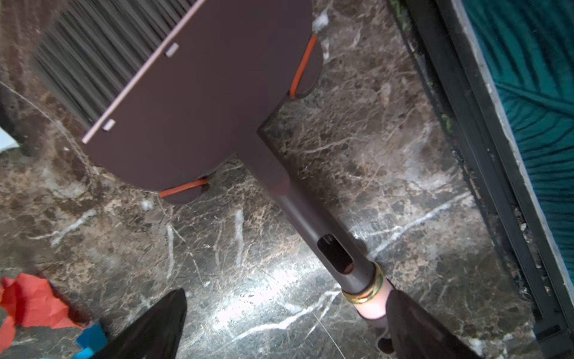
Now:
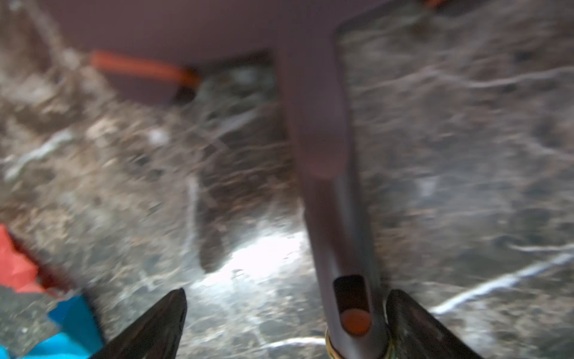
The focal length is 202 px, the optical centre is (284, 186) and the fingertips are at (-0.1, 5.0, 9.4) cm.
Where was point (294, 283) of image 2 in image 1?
[244, 283]
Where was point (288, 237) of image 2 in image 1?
[233, 252]
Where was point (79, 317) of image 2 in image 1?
[97, 340]
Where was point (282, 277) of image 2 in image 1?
[235, 280]
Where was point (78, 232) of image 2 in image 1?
[97, 275]
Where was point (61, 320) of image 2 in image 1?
[85, 343]
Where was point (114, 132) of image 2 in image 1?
[121, 206]
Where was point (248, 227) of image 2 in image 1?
[207, 250]
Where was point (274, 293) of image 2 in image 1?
[233, 293]
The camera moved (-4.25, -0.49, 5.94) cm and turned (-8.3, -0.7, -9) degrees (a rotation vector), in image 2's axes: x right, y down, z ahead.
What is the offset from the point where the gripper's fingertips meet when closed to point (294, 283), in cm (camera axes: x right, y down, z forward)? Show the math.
In image 1: (244, 283)
Lens distortion: small
Corrected for the turn = (244, 283) rotated by (8.3, 0.7, 9) degrees = (237, 242)
Disparity in x = 237 - 294 = -57 px
Pixels from centre = 237 - 284 = -47 px
Depth = (focal length * move right - pixels from centre * move ahead) / disparity = (202 * (-4.25) - (-47) * 5.94) / (-57) = (-858.5 - (-279.18)) / (-57) = -579.32 / (-57) = 10.2 cm
Right of the camera ~ 0.5 cm
Down from the camera ~ 4.6 cm
Offset = (right, down, depth) - fingertips = (0.5, 4.6, 10.2) - (-0.1, 5.0, 9.4) = (0.6, -0.4, 0.8) cm
Between the fingers? maybe
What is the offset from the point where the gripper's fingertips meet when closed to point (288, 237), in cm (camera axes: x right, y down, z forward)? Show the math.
In image 1: (233, 252)
Lens distortion: small
Corrected for the turn = (233, 252) rotated by (8.3, 0.7, 9) degrees = (230, 213)
Disparity in x = 230 - 288 = -58 px
Pixels from centre = 230 - 284 = -54 px
Depth = (focal length * move right - pixels from centre * move ahead) / disparity = (202 * (-4.25) - (-54) * 5.94) / (-58) = (-858.5 - (-320.76)) / (-58) = -537.74 / (-58) = 9.3 cm
Right of the camera = (x - centre x) * depth / focal length = (288 - 284) * 9.3 / 202 = 0.2 cm
Down from the camera = (y - centre y) * depth / focal length = (237 - 186) * 9.3 / 202 = 2.3 cm
Offset = (right, down, depth) - fingertips = (0.2, 2.3, 9.3) - (-0.1, 5.0, 9.4) = (0.3, -2.7, -0.1) cm
Between the fingers? no
